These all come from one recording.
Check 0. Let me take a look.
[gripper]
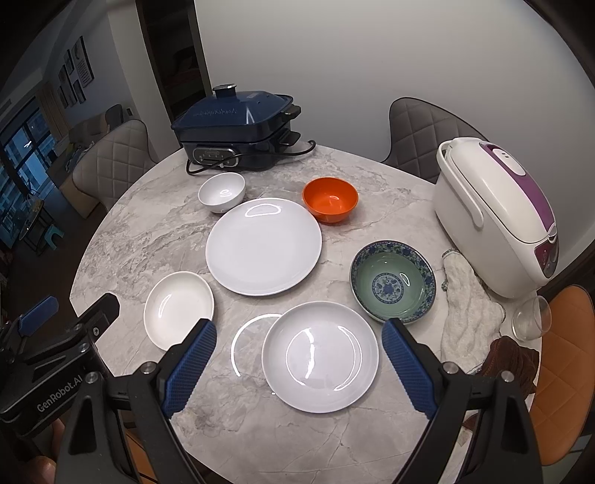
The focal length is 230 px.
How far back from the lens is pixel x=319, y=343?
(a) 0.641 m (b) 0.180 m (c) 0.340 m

(c) 0.340 m

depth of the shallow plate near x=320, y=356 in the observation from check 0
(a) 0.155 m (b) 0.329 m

(b) 0.329 m

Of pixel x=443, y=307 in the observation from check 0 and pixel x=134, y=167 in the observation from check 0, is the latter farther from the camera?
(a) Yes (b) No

(a) Yes

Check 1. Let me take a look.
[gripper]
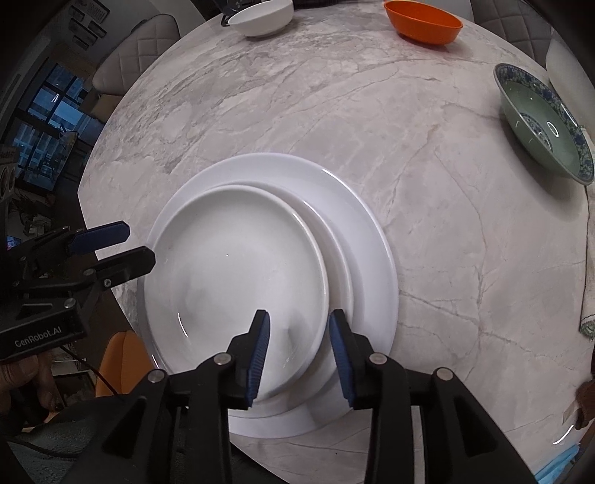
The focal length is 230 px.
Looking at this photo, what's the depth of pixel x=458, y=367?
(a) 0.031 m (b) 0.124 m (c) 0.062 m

(b) 0.124 m

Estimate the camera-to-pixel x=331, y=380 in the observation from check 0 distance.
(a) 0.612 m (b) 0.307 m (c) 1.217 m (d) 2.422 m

(b) 0.307 m

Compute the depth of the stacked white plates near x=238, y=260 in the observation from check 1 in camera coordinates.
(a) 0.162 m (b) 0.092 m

(a) 0.162 m

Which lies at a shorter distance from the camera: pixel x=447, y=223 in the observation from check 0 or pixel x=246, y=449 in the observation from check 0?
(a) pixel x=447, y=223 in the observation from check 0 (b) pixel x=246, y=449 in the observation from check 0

(b) pixel x=246, y=449 in the observation from check 0

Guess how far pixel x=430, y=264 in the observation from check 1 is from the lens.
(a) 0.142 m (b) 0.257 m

(a) 0.142 m

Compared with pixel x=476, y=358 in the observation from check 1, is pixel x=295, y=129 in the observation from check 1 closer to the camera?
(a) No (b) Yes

(a) No

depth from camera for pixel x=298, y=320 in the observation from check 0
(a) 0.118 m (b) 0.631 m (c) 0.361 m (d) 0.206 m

(c) 0.361 m

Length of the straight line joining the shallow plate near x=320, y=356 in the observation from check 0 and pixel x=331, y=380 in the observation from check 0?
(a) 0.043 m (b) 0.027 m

(a) 0.043 m

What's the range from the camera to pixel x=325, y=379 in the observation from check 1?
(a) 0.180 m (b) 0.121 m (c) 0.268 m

(b) 0.121 m

